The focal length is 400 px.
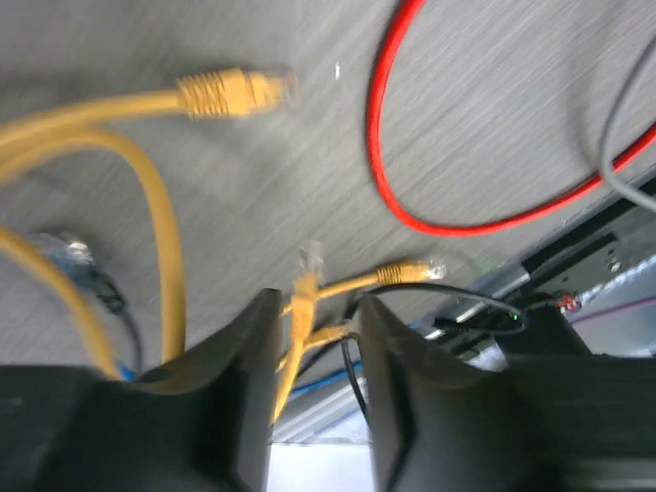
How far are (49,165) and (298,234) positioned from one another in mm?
116

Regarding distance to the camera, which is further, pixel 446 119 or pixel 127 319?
pixel 127 319

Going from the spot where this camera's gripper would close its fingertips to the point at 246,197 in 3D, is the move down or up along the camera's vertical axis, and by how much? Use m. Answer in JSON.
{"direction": "up", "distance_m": 0.042}

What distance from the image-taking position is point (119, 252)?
7.61 inches

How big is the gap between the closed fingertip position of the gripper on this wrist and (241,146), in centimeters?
7.2

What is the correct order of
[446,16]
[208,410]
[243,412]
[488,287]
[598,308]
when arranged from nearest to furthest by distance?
[208,410], [243,412], [446,16], [488,287], [598,308]

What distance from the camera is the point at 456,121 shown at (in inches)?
7.55

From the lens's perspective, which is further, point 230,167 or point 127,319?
point 127,319

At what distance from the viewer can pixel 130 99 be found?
138 millimetres

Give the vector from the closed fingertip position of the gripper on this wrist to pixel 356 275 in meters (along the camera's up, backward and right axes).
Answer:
(0.000, -0.117, 0.021)

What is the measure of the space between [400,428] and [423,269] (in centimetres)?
20.7

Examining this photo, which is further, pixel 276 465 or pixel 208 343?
pixel 276 465

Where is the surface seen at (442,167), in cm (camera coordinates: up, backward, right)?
(4.3, -21.3, 6.0)

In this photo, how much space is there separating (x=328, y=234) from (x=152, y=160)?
0.331 ft

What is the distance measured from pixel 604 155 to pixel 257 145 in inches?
8.07

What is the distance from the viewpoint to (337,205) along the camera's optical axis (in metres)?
0.213

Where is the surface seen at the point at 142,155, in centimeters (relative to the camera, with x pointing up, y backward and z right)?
(3.3, -14.2, -6.6)

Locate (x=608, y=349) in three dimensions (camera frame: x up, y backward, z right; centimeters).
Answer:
(-14.1, -55.5, 39.0)

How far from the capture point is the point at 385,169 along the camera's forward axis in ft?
0.664

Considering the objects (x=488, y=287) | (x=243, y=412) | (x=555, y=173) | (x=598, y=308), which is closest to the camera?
(x=243, y=412)

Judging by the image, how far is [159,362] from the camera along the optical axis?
277mm

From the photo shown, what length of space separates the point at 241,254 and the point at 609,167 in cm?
22.8

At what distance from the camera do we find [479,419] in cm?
4.5

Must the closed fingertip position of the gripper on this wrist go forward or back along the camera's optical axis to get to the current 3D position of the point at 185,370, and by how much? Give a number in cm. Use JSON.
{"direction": "back", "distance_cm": 7.4}

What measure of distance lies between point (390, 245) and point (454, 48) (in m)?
0.120

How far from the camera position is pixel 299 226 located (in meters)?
0.216

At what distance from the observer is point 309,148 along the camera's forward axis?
0.179m
